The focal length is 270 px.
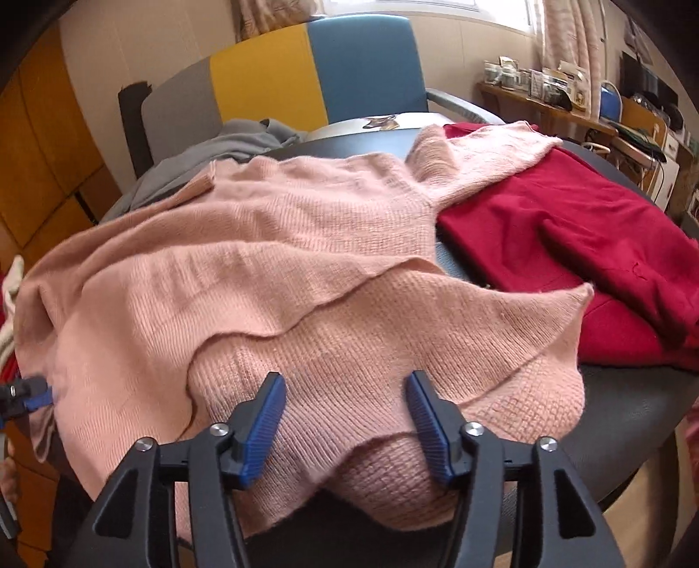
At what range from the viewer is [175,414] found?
107 mm

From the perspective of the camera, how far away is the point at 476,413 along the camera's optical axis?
0.298ft

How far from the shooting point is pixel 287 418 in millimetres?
96

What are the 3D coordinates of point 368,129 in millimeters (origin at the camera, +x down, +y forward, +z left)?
(-483, 626, -69)

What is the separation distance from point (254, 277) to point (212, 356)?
0.152ft

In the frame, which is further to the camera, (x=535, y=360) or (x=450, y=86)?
(x=450, y=86)

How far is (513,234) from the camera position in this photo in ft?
0.550

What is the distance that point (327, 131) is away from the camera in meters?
0.697

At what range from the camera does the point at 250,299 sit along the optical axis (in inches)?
5.07

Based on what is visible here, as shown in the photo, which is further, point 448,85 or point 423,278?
point 448,85

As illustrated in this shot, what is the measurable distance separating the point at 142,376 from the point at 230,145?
80.0 centimetres

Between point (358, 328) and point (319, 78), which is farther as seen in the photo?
point (319, 78)

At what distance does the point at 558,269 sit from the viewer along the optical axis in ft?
0.481

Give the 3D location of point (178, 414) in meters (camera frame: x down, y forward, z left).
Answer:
(0.055, 0.107, 0.082)

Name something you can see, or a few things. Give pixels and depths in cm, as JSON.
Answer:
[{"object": "pink sweater", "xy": [271, 271], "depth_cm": 13.2}]

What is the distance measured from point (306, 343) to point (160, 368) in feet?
0.264

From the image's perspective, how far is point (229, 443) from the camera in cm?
6.5

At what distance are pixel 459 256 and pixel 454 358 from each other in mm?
101
